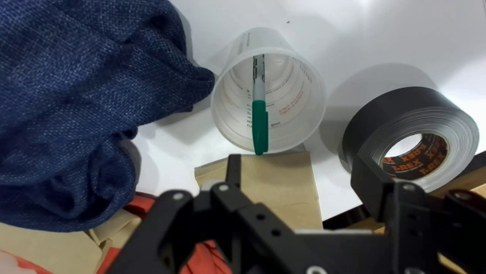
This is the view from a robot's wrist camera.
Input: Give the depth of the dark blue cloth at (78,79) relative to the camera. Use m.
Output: around 0.252m
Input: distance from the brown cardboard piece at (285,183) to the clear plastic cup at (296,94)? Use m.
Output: around 0.185m
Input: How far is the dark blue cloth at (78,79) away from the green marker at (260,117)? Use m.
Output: around 0.167m
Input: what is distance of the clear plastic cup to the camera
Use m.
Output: around 0.270m
